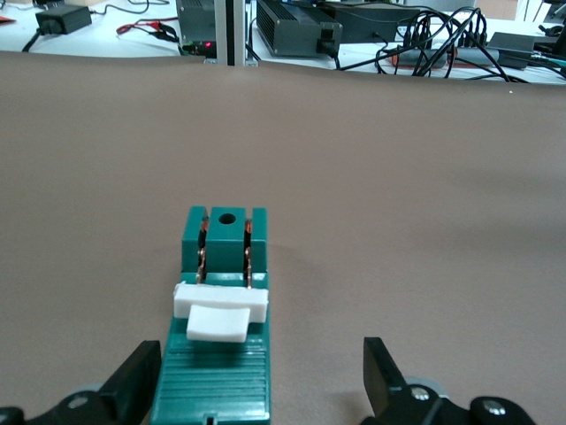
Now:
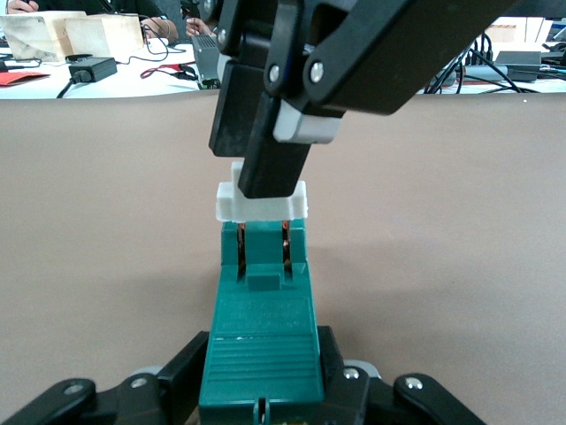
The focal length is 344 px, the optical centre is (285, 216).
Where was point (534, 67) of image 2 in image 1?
[525, 54]
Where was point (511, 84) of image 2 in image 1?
[500, 71]
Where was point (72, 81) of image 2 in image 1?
[39, 32]
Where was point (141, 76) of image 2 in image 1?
[118, 31]
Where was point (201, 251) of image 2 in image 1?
[166, 245]
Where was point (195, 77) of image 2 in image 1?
[176, 39]
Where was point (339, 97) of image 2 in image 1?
moved
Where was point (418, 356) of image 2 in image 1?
hidden
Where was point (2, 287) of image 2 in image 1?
out of view
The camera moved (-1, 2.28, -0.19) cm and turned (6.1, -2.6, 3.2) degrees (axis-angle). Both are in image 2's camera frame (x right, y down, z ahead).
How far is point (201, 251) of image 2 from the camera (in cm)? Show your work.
In image 1: (166, 245)
Lens distortion: small
Without the rotation = (166, 245) rotated by (-6.1, 2.6, -3.2) degrees = (184, 288)
Shift in y = 288 - 251 = 37 px
Pixels from centre = 288 - 216 = 72 px
Depth = (focal length · move down - pixels from centre · move ahead) / shift = (344 · 2.28 - 72 · (-0.19)) / 37 = (784.32 - (-13.68)) / 37 = 798 / 37 = 21.6 cm
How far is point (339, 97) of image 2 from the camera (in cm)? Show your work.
In image 1: it moved, so can't triangulate
Depth ≈ 9.3 cm
